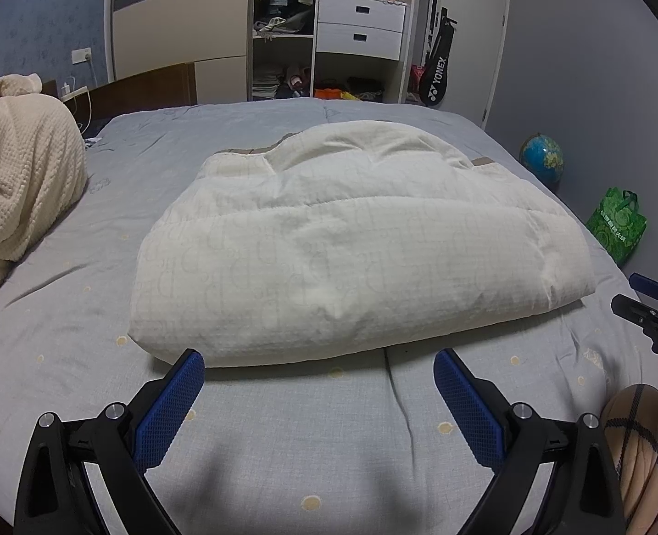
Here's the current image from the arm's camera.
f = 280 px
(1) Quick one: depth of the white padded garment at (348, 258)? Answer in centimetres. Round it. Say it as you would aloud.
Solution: Nineteen centimetres
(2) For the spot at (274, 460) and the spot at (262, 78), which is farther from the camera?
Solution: The spot at (262, 78)
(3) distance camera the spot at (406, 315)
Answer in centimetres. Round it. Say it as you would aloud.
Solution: Nineteen centimetres
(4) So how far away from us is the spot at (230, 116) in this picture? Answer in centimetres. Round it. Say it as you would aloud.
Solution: Eighty centimetres
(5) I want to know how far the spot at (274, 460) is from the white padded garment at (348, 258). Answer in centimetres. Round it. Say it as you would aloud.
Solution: Sixteen centimetres
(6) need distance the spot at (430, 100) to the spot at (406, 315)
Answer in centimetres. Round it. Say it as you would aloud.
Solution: One hundred ninety-four centimetres
